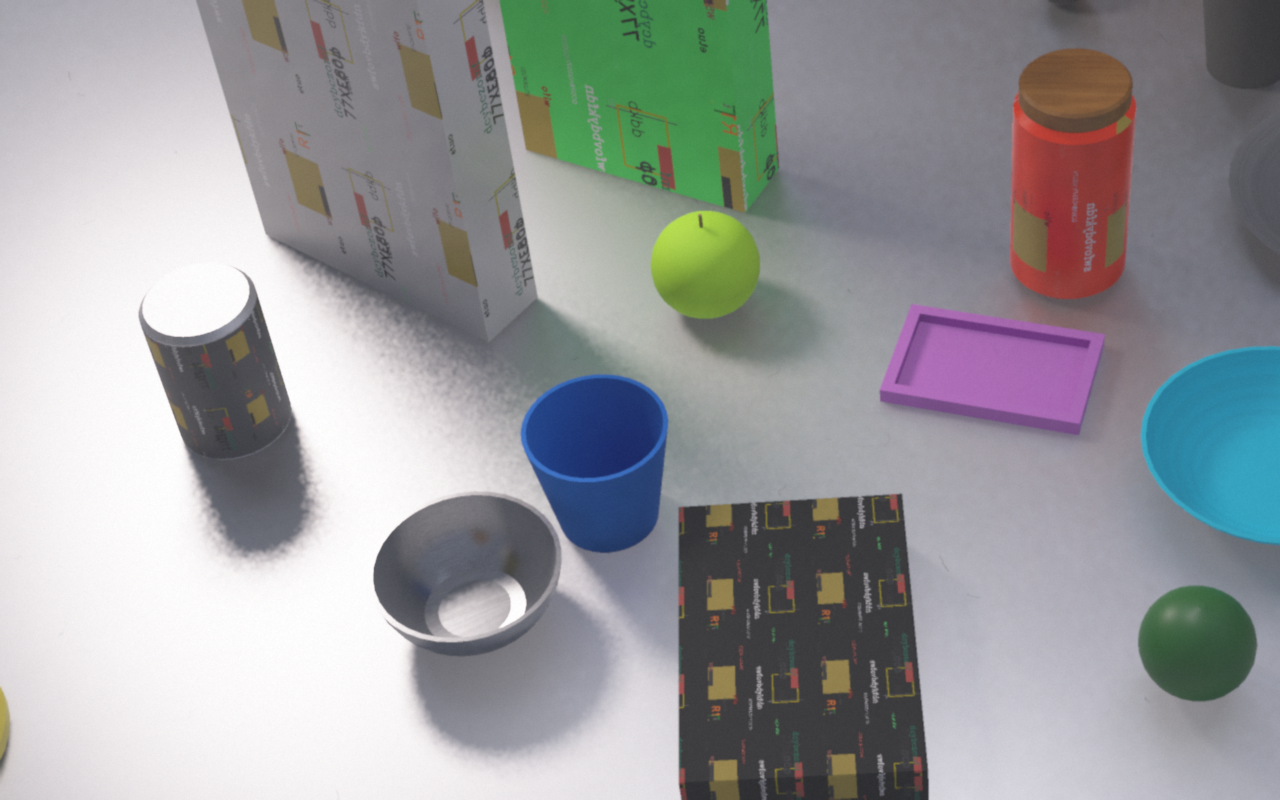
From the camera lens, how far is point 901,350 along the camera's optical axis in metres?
1.416

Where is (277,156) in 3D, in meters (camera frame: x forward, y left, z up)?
(1.495, 0.244, 0.164)

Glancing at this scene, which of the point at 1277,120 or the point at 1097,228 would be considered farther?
the point at 1277,120

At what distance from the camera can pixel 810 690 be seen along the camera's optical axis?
119.6cm

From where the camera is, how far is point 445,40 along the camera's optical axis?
1315 mm

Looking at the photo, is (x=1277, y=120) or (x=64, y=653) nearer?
(x=64, y=653)

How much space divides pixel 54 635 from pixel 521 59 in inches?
20.13

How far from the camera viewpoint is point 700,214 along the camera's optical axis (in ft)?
4.682

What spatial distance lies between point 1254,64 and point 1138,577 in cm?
46.0

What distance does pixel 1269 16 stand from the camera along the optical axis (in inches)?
59.97

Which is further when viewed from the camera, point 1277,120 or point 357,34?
point 1277,120

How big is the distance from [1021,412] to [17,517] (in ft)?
2.078

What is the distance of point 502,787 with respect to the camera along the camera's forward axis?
48.21 inches

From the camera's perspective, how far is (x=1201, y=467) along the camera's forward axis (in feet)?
4.362

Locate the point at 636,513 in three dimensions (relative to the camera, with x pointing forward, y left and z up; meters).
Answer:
(1.312, 0.002, -0.067)

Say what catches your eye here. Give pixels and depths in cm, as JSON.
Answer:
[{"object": "bowl", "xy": [466, 572], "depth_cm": 133.0}, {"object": "box", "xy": [798, 652], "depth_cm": 121.5}]

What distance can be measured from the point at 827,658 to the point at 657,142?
18.29 inches

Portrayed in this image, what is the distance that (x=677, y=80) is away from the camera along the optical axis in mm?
1484
